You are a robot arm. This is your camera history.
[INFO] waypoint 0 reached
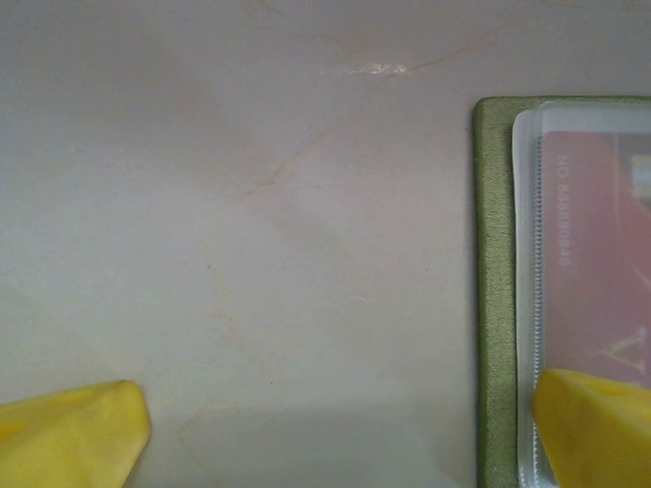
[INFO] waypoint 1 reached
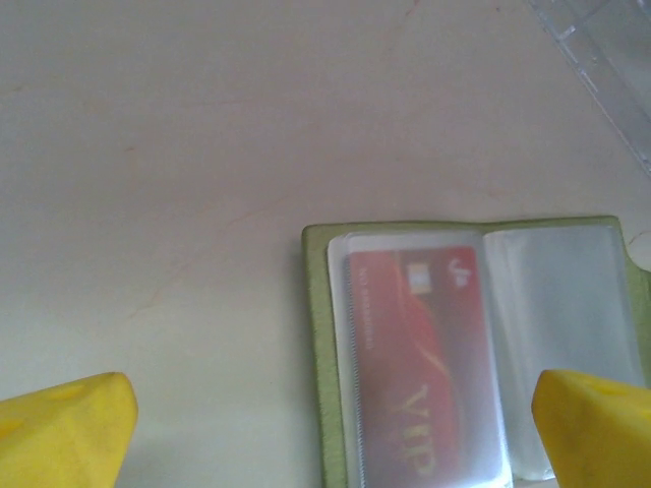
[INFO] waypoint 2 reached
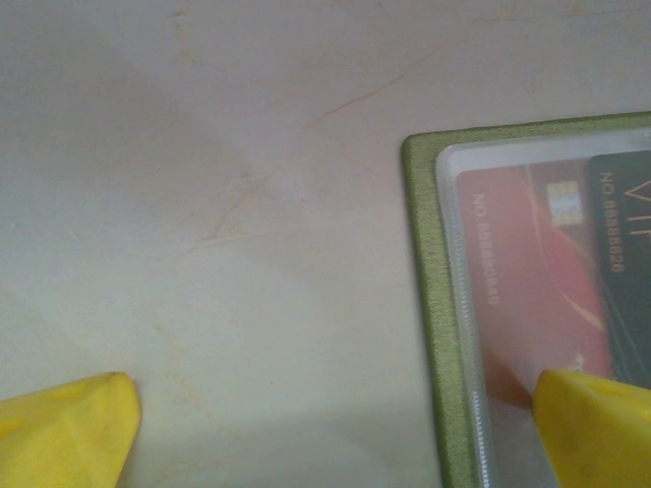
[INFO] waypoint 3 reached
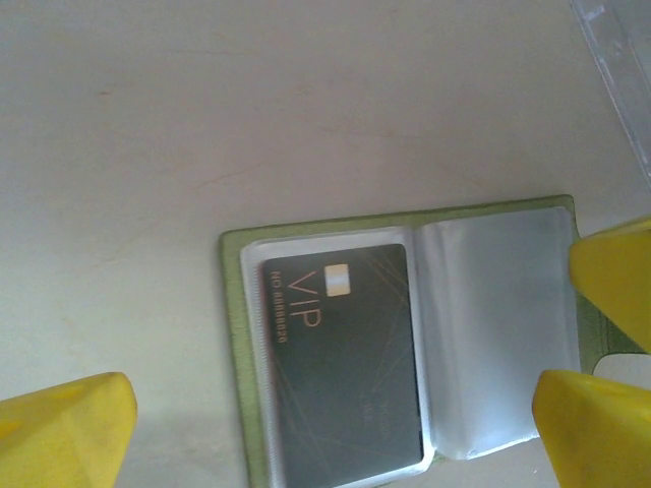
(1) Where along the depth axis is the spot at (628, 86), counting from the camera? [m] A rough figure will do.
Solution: 0.19 m
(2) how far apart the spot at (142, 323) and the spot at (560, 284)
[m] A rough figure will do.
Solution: 0.18 m
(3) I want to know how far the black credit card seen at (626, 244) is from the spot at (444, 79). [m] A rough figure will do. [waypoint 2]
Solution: 0.06 m
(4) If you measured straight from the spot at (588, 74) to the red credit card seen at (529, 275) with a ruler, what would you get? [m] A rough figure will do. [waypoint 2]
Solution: 0.06 m
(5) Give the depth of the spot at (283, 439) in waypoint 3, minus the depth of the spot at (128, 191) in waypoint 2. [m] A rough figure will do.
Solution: 0.05 m
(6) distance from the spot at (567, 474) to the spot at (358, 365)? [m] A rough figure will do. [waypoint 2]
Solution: 0.05 m
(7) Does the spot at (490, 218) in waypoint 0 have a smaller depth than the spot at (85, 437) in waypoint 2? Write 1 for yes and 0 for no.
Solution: 0
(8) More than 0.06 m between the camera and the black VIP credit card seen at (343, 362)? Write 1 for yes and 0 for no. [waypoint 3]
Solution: 1
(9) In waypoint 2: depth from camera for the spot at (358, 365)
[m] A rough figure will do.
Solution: 0.10 m
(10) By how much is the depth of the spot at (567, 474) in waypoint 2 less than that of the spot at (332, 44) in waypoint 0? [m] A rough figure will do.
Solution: 0.02 m
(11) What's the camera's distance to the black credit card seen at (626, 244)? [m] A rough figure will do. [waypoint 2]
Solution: 0.10 m
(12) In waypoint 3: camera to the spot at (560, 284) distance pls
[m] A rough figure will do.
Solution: 0.18 m
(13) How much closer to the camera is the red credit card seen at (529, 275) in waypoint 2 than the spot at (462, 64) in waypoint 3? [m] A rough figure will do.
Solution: 0.07 m
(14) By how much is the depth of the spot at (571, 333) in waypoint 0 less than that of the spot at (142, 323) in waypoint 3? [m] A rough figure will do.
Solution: 0.04 m
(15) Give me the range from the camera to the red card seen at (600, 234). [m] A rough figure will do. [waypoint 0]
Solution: 0.10 m
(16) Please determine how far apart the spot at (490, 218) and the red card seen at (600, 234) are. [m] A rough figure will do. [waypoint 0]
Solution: 0.03 m
